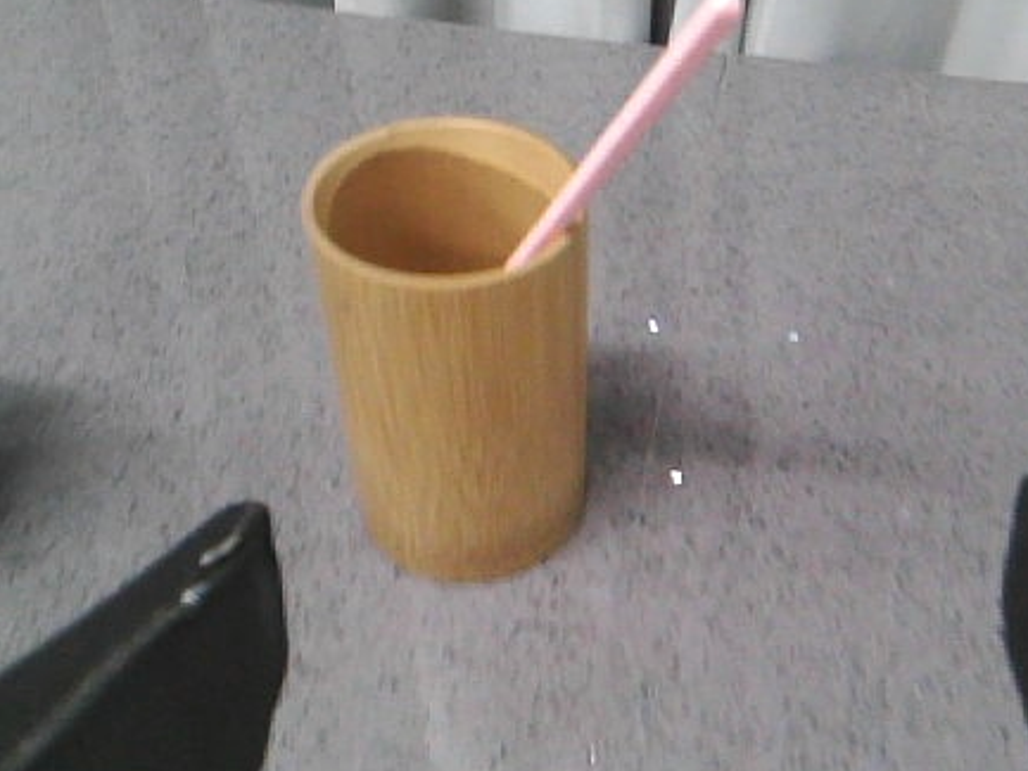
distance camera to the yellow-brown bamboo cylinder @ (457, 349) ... 31.4 cm
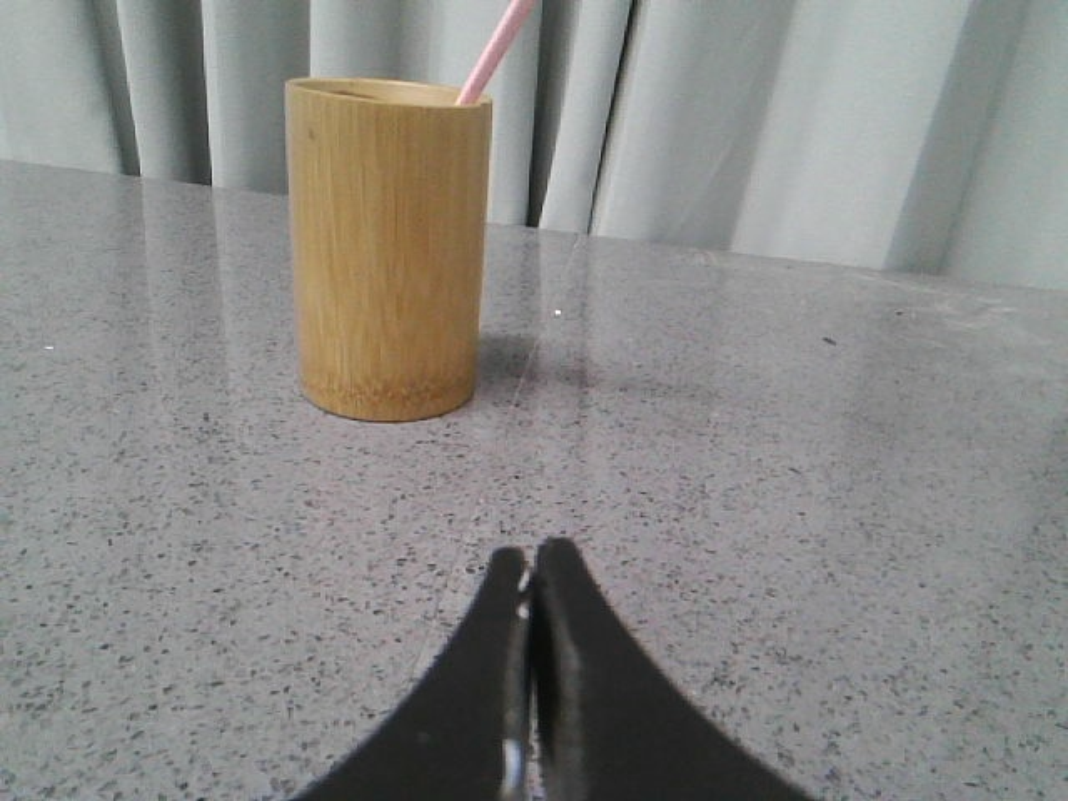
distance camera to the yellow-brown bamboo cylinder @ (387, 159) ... 29.6 cm
